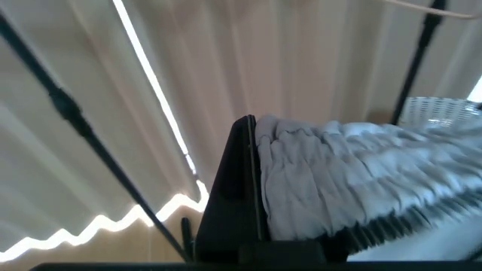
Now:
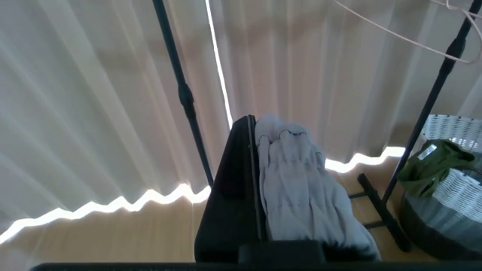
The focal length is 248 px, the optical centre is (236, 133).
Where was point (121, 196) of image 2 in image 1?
[62, 229]
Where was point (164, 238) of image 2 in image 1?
out of view
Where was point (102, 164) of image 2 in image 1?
[23, 195]
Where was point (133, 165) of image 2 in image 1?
[69, 191]
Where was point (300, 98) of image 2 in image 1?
[256, 92]
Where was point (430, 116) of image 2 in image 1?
[408, 99]
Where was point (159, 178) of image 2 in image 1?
[106, 203]
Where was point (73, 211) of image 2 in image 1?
[4, 251]
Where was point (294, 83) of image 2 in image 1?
[246, 75]
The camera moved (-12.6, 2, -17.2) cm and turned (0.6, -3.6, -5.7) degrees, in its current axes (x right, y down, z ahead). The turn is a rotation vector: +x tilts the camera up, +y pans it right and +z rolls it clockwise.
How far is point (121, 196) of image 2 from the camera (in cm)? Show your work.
In image 1: (62, 229)
Lens distortion: small
With the camera's turn undone = (62, 229) rotated by (-0.6, 3.6, 5.7) degrees = (75, 212)
Disparity in x = 75 - 121 = -46 px
Pixels from centre = 75 - 236 = -161 px
Depth = (focal length * move right - pixels from centre * move ahead) / disparity = (248 * (-12.6) - (-161) * (-17.2)) / (-46) = (-3124.8 - 2769.2) / (-46) = -5894 / (-46) = 128.1 cm
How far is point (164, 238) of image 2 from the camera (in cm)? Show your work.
In image 1: out of view, so can't triangulate
Depth ≈ 117.2 cm
